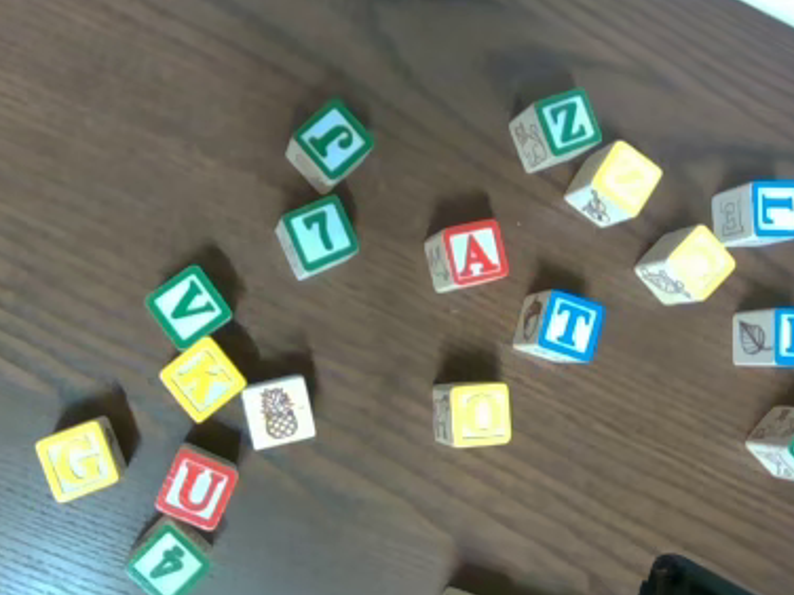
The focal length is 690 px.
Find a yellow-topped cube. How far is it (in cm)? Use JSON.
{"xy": [619, 176], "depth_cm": 35.0}
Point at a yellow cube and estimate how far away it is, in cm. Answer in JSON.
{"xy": [79, 454], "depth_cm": 31.2}
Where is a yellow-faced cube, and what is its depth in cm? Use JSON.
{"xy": [201, 376], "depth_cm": 32.0}
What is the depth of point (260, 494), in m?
0.353
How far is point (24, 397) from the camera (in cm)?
33.9
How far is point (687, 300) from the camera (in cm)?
36.4
